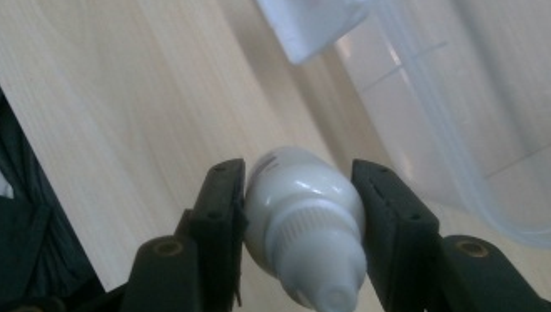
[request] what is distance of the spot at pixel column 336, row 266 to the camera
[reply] 6.7 cm
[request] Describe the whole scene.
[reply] A dark gripper holds a small white bottle with a ridged cap above a light wood-grain surface. A clear plastic container is on the right, with a white object near the top of the view. Dark fabric is visible at the left edge.
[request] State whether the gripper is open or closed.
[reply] The gripper is closed around an object.
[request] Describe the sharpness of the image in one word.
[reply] Blurry
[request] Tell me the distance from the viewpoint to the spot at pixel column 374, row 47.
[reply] 25.2 cm
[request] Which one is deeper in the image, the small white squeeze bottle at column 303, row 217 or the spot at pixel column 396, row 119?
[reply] The spot at pixel column 396, row 119
